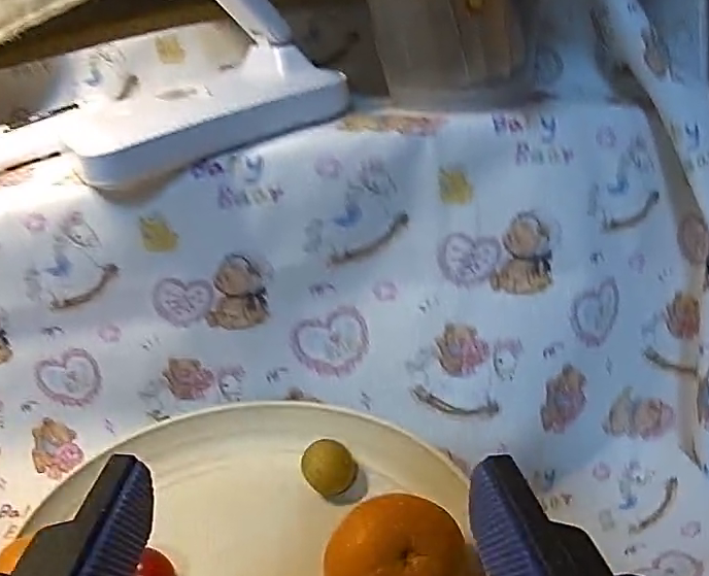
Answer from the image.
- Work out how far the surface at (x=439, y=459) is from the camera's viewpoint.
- It's roughly 25.4 centimeters from the lens.
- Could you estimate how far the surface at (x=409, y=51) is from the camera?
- Around 28.2 centimeters.
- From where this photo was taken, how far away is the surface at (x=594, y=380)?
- Depth: 29.7 centimeters.
